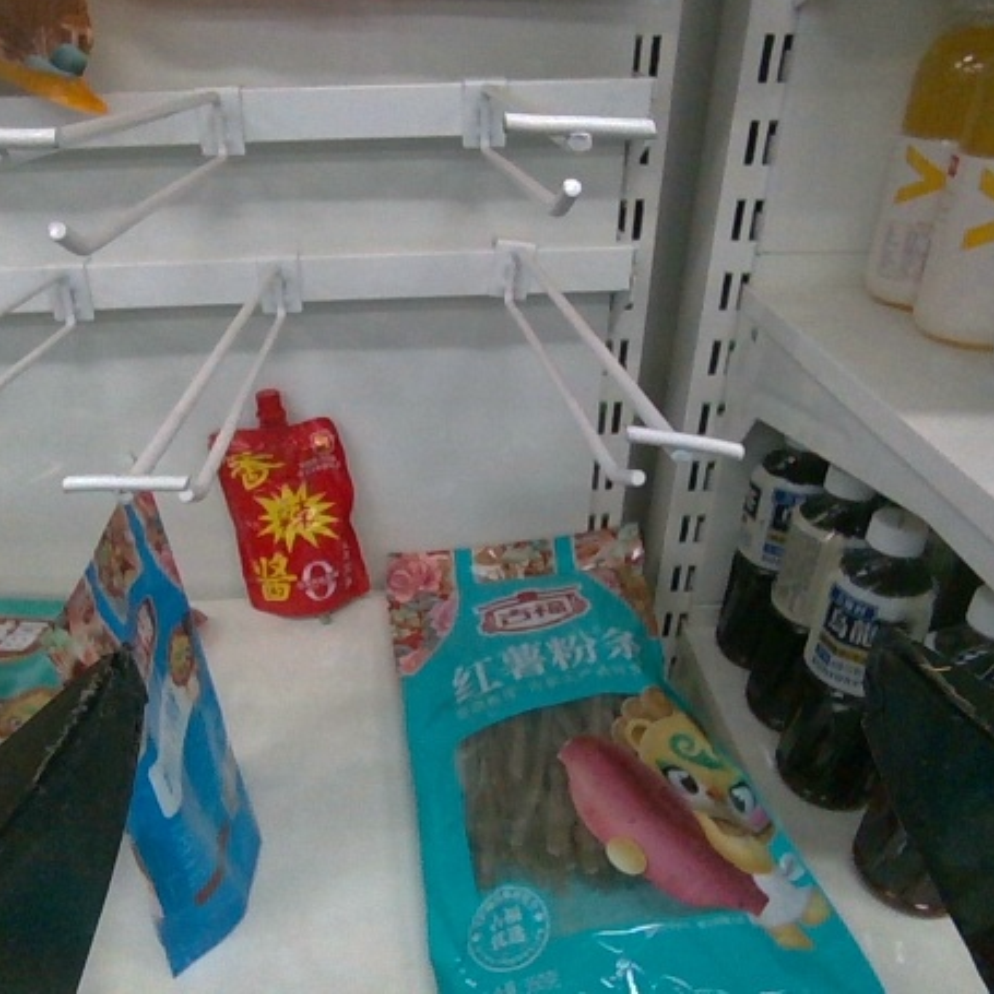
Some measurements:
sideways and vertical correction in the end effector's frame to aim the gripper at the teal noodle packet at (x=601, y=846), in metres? Right: 0.084m, down: 0.305m.
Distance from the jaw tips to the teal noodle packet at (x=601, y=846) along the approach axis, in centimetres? 21.0cm.
